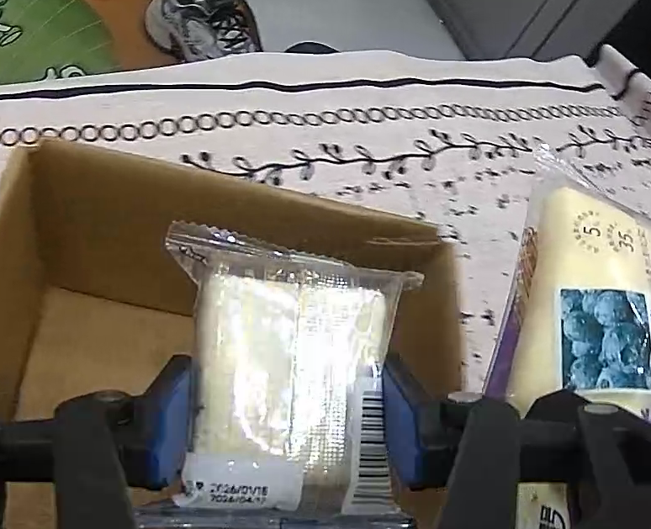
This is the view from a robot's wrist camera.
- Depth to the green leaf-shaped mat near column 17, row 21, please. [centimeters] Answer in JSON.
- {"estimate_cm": 88.4}
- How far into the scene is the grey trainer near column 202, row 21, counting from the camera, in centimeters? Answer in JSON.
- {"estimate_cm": 89.2}
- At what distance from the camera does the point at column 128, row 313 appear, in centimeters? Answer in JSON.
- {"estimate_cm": 26.4}
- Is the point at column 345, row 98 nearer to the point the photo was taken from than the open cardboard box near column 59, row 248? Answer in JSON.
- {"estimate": false}
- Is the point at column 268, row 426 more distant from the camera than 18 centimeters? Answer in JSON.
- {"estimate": false}
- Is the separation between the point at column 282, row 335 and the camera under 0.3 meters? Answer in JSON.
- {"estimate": true}
